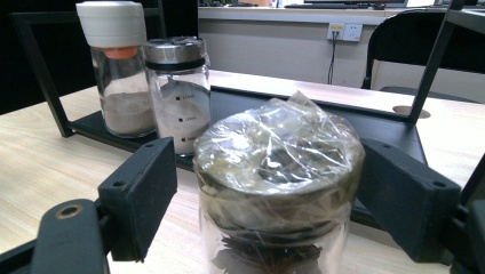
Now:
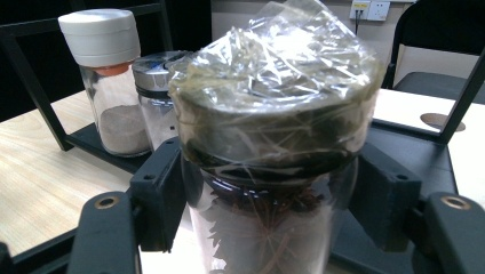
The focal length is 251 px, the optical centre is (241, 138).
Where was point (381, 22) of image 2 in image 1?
[356, 42]
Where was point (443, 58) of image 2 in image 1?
[412, 75]
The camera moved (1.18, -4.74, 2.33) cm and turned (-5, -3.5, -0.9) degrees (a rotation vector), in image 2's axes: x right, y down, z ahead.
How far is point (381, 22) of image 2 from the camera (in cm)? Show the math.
Same point in image 1: (356, 42)
Lens distortion: small
Corrected for the turn = (356, 42) rotated by (5, 3.5, 0.9) degrees = (382, 14)
Parallax in y = 14 - 22 = -8 px, too small to triangulate
Estimated depth ≈ 129.9 cm
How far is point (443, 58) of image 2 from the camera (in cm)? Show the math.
Same point in image 1: (412, 75)
Lens distortion: small
Corrected for the turn = (412, 75) rotated by (5, 3.5, 0.9) degrees = (442, 51)
Parallax in y = 51 - 58 = -7 px, too small to triangulate
Estimated depth ≈ 123.6 cm
